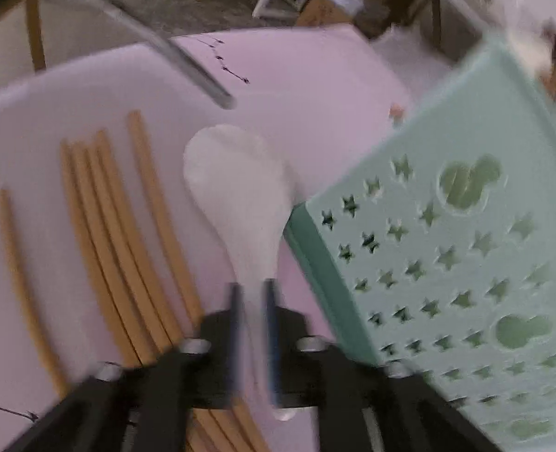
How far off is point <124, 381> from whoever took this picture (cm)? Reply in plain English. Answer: Measured from the camera, point <124, 381> is 6 centimeters away.
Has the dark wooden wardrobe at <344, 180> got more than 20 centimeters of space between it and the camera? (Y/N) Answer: This photo doesn't show any dark wooden wardrobe.
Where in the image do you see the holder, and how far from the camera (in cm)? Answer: <461, 268>, 9 centimeters
